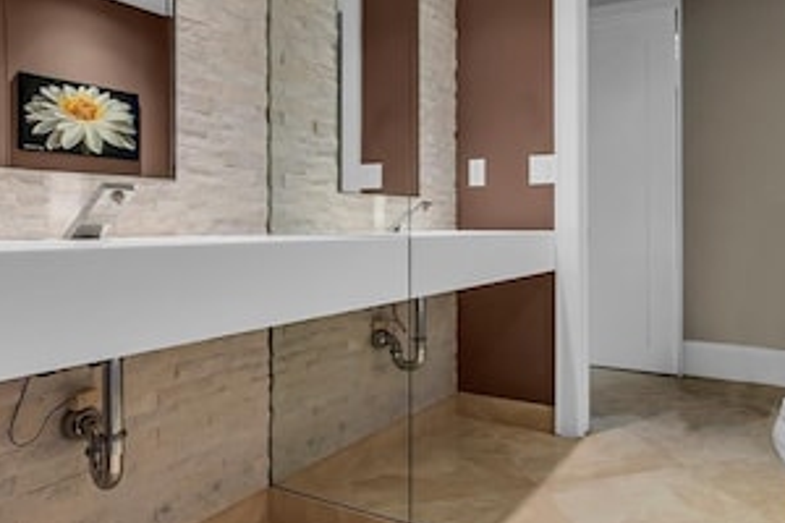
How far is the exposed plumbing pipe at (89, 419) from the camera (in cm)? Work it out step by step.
Opposite edges: (102, 364), (108, 490)
Real size ≈ 27.0 cm
Size in the image = √((108 − 102)² + (490 − 364)²) = 126 px
Focal length ≈ 650 px
Depth = focal length × real size ÷ size in the image = 650 × 27.0 ÷ 126 = 139.3 cm
